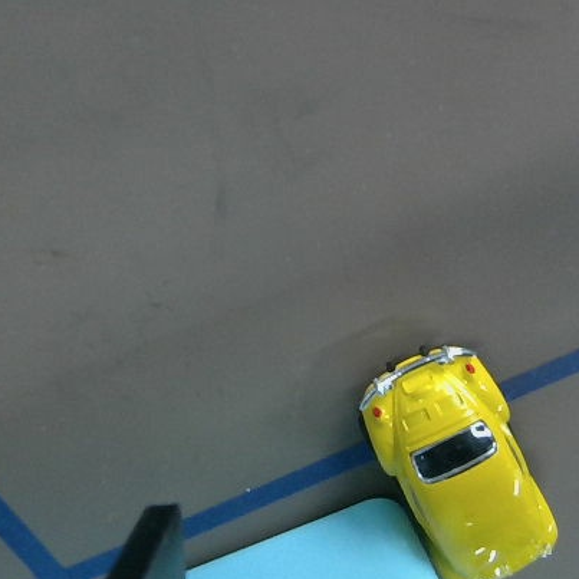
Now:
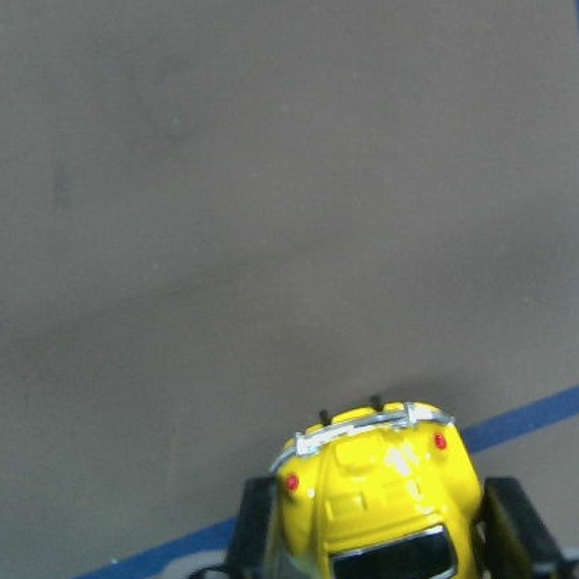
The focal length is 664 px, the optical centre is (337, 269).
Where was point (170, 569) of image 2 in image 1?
[291, 494]
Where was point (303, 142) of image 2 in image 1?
[401, 160]
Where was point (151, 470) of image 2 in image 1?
[280, 417]
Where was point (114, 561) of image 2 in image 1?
[248, 489]
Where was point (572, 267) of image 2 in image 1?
out of view
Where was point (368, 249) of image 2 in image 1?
[448, 238]
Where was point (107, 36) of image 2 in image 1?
[258, 91]
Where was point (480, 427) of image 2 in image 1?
[533, 372]
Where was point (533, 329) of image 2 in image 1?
[575, 293]
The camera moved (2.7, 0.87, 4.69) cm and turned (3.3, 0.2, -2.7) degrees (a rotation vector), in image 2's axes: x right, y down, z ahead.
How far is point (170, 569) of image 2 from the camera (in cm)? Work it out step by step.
Same point in image 1: (291, 494)
Lens distortion: small
With the camera's turn undone = (291, 494) rotated by (-3.3, -0.2, 2.7) degrees = (276, 535)
Parallax in x = 276 − 170 = 106 px
Pixels from centre = 276 − 337 = -61 px
Depth = (focal length × move right − pixels from centre × move ahead) ÷ parallax = (664 × 2.7 − (-61) × 4.69) ÷ 106 = (1792.8 − (-286.09)) ÷ 106 = 2078.89 ÷ 106 = 19.6 cm
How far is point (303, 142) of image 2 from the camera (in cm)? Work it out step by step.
Same point in image 1: (401, 160)
Lens distortion: small
With the camera's turn undone = (401, 160) rotated by (-3.3, -0.2, 2.7) degrees = (402, 202)
Parallax in x = 402 − 303 = 99 px
Pixels from centre = 402 − 337 = 65 px
Depth = (focal length × move right − pixels from centre × move ahead) ÷ parallax = (664 × 2.7 − 65 × 4.69) ÷ 99 = (1792.8 − 304.85) ÷ 99 = 1487.95 ÷ 99 = 15.0 cm
